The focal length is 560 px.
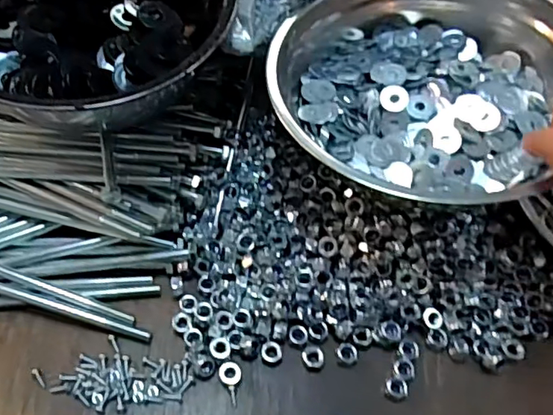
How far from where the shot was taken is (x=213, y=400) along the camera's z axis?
41.2 centimetres

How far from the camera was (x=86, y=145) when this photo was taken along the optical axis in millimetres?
463

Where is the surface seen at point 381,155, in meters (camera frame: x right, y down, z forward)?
(0.081, -0.040, 0.452)

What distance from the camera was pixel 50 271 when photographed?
446 millimetres

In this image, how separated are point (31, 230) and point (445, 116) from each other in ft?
1.16

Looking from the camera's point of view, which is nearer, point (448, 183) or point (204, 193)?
point (448, 183)

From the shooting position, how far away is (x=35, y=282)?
17.23 inches

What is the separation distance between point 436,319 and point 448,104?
6.81 inches

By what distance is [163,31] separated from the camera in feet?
1.38

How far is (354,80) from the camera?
49.5 centimetres

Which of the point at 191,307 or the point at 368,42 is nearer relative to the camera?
the point at 191,307

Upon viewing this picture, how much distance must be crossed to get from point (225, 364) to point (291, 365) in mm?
51

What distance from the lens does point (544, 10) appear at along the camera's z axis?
18.99 inches

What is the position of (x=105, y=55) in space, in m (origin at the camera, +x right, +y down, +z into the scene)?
(-0.128, -0.113, 0.405)

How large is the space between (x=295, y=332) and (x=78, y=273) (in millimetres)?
185

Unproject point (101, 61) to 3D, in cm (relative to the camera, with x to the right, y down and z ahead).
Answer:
(-13.1, -10.9, 40.6)

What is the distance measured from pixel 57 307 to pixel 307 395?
0.21m

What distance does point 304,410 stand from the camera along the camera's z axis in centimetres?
41.7

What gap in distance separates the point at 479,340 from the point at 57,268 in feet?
1.13

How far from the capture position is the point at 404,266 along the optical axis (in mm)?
454
